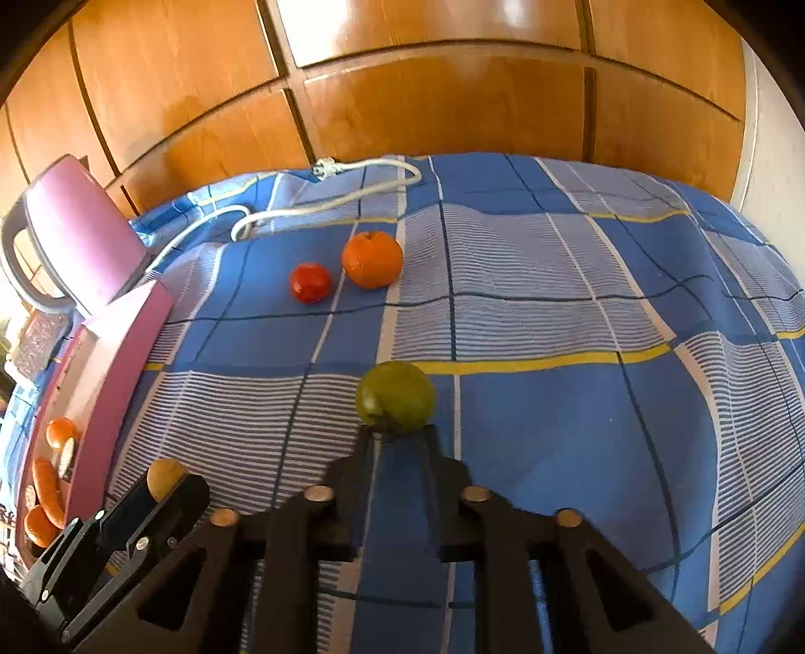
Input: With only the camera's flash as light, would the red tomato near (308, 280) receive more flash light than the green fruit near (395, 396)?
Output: No.
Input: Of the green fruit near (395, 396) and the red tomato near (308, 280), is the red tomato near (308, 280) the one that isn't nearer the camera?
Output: Yes.
